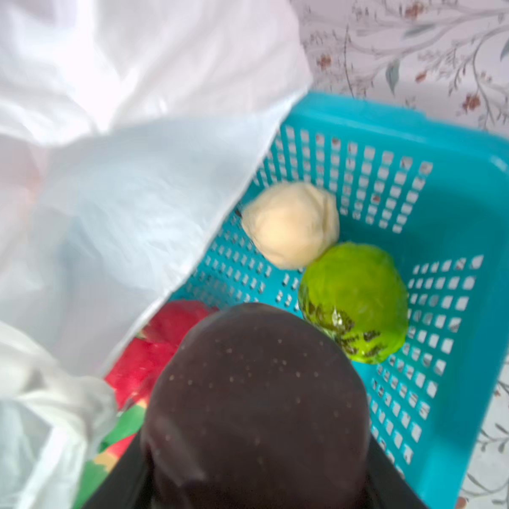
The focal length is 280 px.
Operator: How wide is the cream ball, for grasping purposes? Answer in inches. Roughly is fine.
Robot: 3
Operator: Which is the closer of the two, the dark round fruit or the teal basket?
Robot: dark round fruit
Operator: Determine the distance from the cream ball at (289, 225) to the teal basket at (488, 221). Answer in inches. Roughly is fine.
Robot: 4
